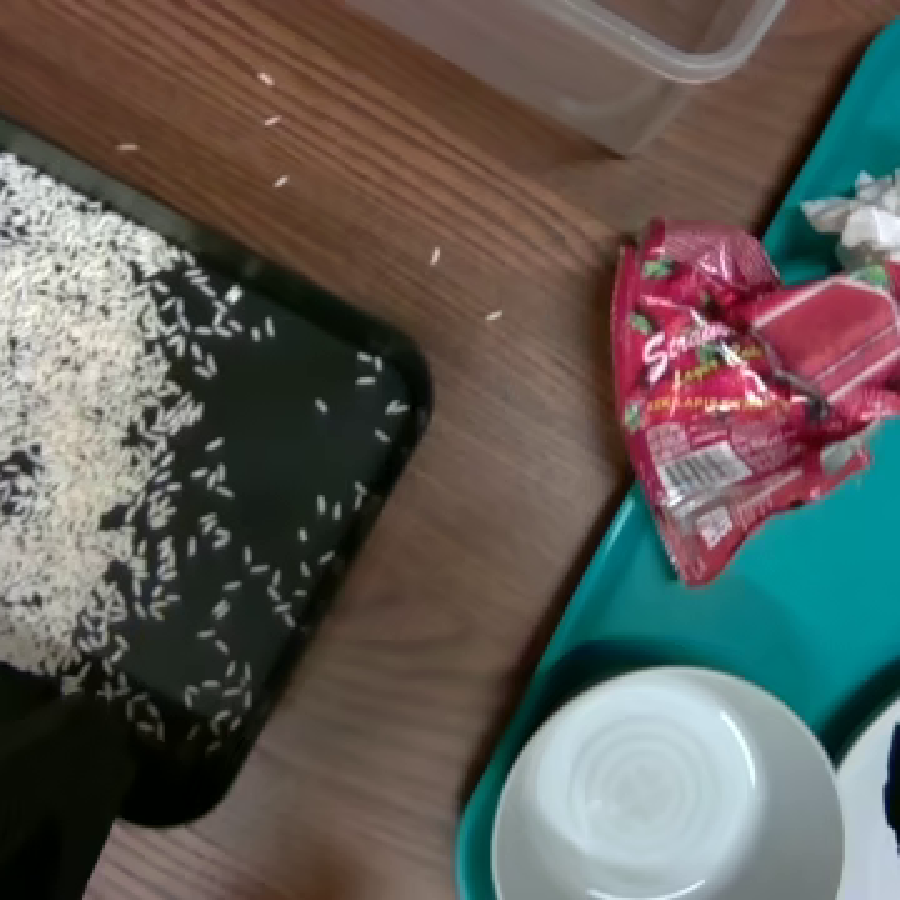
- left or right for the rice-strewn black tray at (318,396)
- left
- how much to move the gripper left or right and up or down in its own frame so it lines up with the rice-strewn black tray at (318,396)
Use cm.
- You'd move 7.1 centimetres left and 4.4 centimetres down.
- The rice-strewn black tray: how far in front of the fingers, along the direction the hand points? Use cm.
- Around 21.3 centimetres forward.
